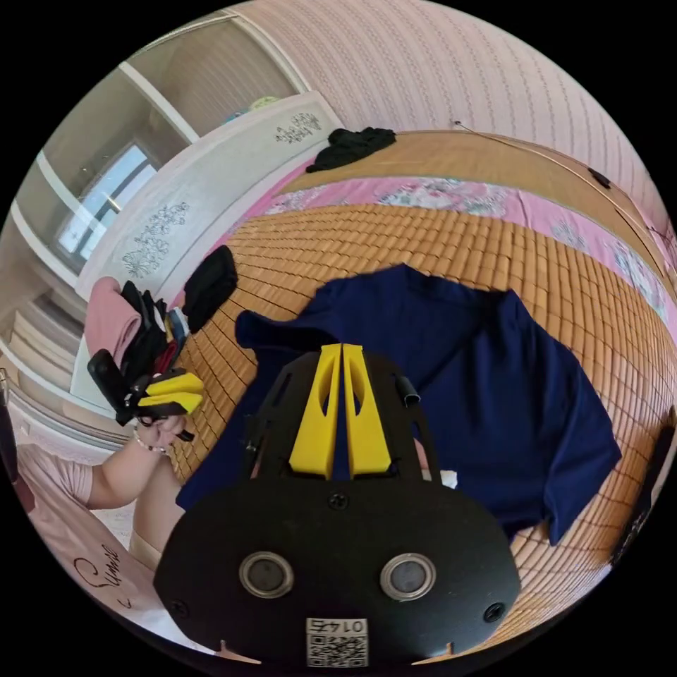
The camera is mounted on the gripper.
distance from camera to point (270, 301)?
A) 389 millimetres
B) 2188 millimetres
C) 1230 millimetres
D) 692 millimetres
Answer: A)
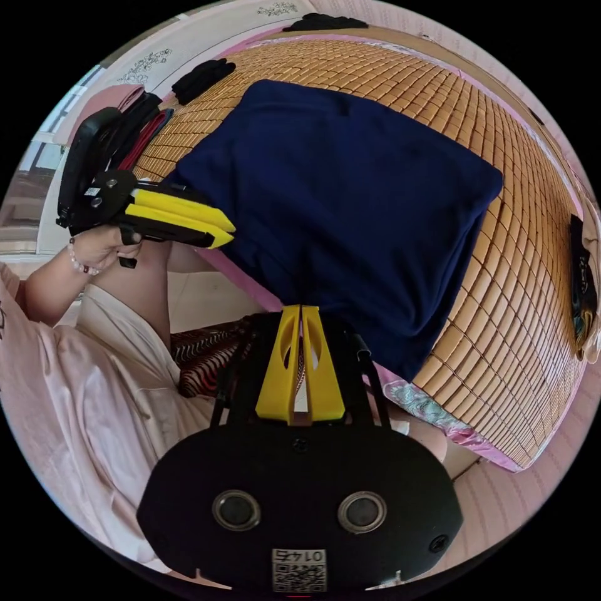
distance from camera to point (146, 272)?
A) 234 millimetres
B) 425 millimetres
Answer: A)
